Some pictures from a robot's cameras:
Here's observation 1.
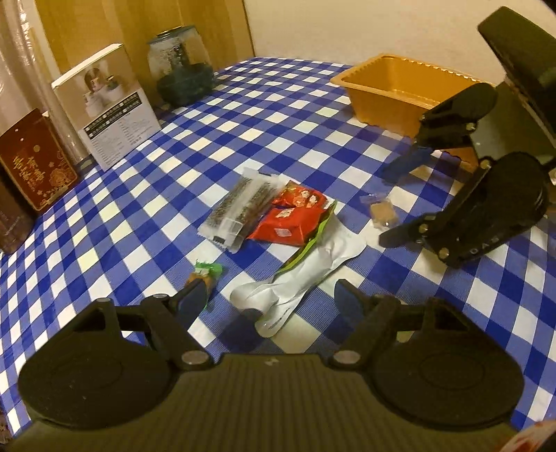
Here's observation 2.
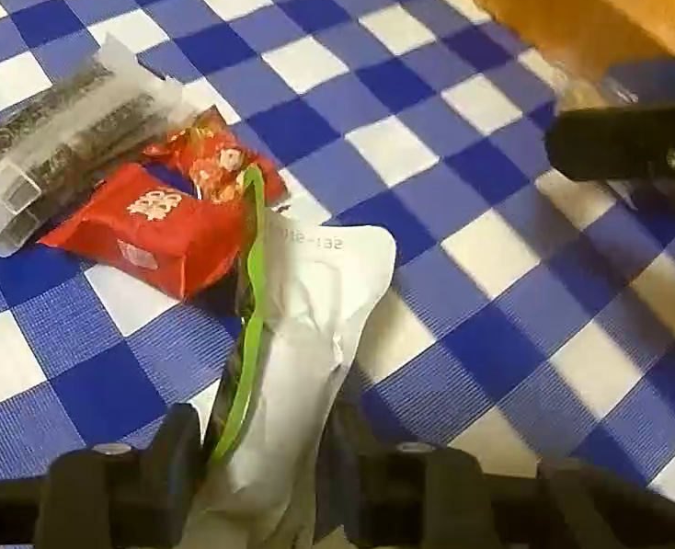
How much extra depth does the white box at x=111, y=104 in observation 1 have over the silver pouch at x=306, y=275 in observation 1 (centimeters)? about 15.3 cm
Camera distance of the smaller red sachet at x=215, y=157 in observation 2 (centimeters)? about 22.0 cm
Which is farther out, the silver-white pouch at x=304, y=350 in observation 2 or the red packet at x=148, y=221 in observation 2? the red packet
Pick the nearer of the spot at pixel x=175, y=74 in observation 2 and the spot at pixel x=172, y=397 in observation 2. the spot at pixel x=172, y=397 in observation 2
